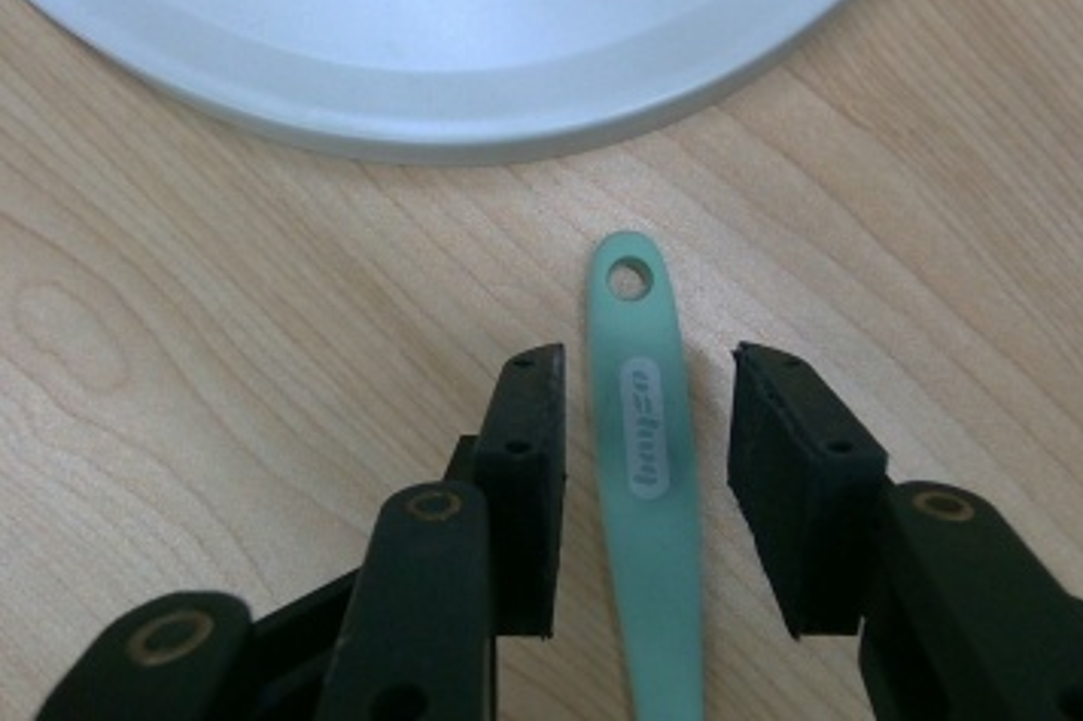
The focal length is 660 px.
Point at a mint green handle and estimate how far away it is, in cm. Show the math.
Pixel: (634, 336)
Edges: (602, 481), (696, 472)
Size in the image = √((696 - 602)² + (481 - 472)²) = 94 px
Physical size ≈ 1.7 cm
Distance from the camera = focal length × physical size / size in the image = 660 × 1.7 / 94 = 11.9 cm
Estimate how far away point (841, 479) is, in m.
0.072
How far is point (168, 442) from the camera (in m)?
0.119
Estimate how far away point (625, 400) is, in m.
0.119
